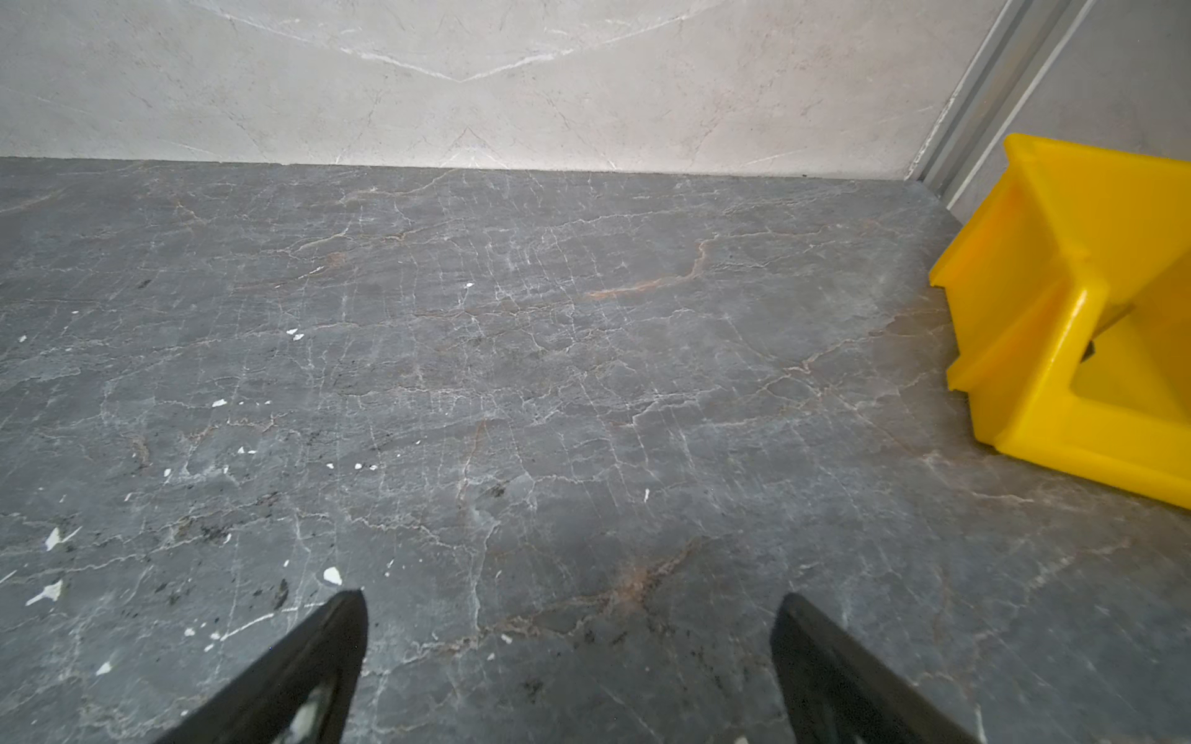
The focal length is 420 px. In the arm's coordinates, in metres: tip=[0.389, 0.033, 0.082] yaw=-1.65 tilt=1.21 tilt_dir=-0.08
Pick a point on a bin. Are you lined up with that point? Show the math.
Bin: pixel (1031, 386)
Where the gripper would land if lowered straight down: (566, 669)
Gap right in the picture ≈ 0.185 m
Gap up in the picture ≈ 0.080 m
Picture right, in the arm's axes = (cos(yaw), sin(yaw)) = (cos(-1.65), sin(-1.65)) = (-0.079, -0.997)
Picture up, in the arm's axes = (-sin(yaw), cos(yaw)) = (0.997, -0.079)
Move = gap right * picture right + gap up * picture up = 0.185 * (-0.079, -0.997) + 0.080 * (0.997, -0.079) = (0.065, -0.191) m
Goal = tip + move = (0.389, 0.033) + (0.065, -0.191) = (0.454, -0.158) m
Length of the move = sqrt(0.065^2 + (-0.191)^2) = 0.202 m
Lined up (within 0.02 m)? 0.202 >= 0.02, so no
